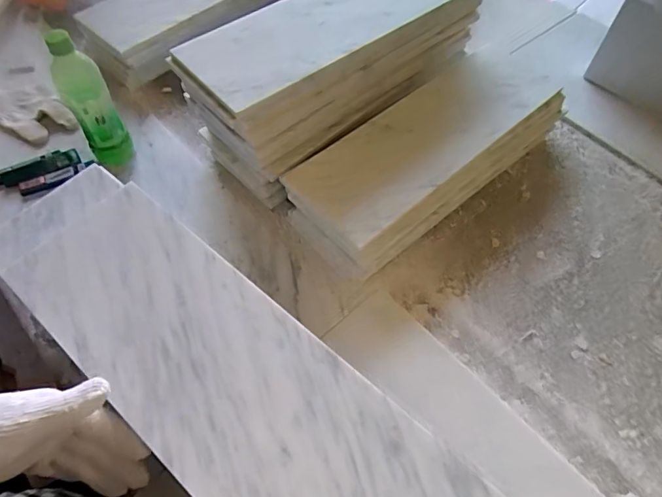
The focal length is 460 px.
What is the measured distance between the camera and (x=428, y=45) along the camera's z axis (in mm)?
717

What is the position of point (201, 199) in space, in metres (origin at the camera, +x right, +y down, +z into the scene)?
(-0.201, -0.076, 0.710)

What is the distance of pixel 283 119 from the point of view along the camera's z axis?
1.885 feet

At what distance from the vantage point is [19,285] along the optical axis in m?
0.428

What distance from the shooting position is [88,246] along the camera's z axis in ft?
1.474

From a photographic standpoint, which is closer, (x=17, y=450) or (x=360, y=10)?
(x=17, y=450)

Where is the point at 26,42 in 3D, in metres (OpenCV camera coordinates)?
(-0.590, -0.399, 0.890)

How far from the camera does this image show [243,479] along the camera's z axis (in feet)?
1.123

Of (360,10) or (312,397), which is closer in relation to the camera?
(312,397)

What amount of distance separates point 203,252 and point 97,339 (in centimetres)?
11.8

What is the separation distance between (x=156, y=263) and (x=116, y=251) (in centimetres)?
4.5

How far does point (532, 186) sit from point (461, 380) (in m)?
0.357

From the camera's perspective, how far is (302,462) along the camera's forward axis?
349 mm

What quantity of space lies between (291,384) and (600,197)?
609 mm

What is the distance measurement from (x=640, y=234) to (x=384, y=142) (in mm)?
414

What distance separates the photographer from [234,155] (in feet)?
2.222

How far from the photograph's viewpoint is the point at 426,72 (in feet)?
2.524

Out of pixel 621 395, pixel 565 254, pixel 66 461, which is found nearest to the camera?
pixel 66 461

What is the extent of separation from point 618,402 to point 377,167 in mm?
423

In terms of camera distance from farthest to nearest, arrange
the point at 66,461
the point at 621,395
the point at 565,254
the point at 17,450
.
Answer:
the point at 565,254 → the point at 621,395 → the point at 66,461 → the point at 17,450

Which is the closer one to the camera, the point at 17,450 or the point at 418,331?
the point at 17,450

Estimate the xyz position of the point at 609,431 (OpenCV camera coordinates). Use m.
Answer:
(0.332, 0.218, 0.546)

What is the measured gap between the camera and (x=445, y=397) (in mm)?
551
